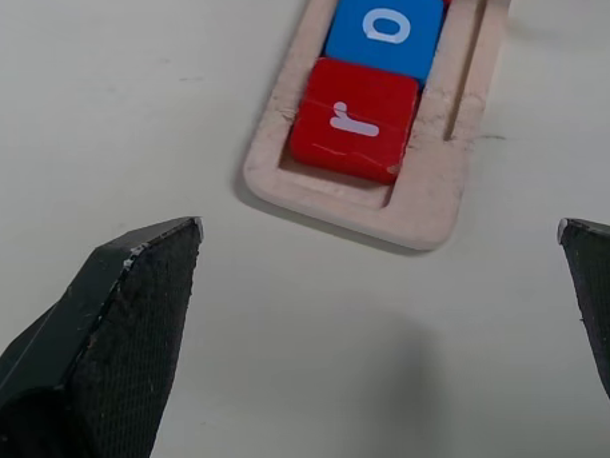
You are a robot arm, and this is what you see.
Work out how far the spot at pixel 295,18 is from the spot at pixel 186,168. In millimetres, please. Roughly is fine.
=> 58
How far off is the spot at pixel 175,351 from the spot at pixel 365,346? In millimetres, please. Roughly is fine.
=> 52
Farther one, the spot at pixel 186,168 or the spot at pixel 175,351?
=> spot at pixel 186,168
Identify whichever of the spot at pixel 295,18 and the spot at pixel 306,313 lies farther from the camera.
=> spot at pixel 295,18
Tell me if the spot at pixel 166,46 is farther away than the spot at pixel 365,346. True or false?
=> True.
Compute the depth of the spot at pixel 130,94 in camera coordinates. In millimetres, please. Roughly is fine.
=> 148
